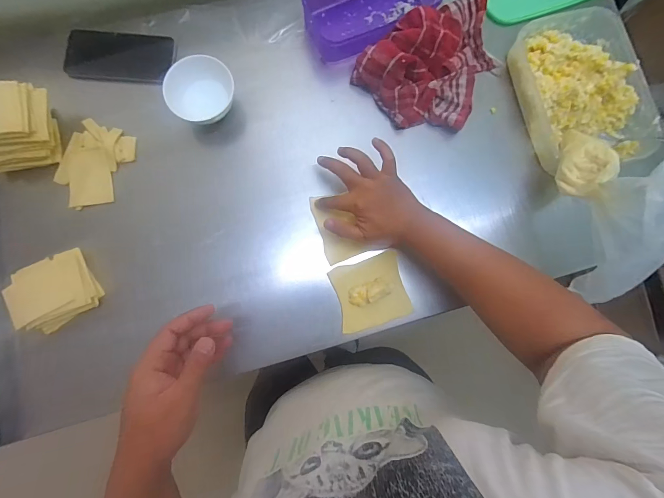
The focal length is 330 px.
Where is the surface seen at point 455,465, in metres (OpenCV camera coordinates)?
(0.086, 0.150, 0.235)

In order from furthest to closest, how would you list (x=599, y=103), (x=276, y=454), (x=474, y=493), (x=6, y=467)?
(x=6, y=467), (x=599, y=103), (x=276, y=454), (x=474, y=493)

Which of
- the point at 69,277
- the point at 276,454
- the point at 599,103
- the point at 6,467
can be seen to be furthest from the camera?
the point at 6,467

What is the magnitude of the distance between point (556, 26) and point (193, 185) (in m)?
0.643

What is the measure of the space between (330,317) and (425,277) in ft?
0.506

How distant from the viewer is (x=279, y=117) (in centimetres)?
54.9

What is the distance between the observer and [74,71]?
517 millimetres

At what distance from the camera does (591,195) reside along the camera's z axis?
42.9cm

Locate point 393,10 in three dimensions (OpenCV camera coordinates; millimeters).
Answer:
(105, -404, 548)

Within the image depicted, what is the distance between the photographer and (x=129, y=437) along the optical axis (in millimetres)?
293

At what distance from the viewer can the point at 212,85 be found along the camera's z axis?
47.0 cm

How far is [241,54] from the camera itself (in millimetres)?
532

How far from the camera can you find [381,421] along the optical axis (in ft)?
1.138

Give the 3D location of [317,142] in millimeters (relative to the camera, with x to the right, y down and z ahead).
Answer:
(-25, -178, 544)

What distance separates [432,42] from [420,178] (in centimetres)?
20.7

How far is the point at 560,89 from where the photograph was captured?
1.654 ft

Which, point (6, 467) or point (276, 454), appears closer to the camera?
point (276, 454)

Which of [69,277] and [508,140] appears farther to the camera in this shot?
[508,140]

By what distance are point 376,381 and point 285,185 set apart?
32.6cm

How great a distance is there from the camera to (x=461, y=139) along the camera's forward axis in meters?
0.553

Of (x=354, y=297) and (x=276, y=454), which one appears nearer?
(x=276, y=454)

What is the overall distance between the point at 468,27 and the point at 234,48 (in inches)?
15.12

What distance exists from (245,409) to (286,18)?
76.3cm
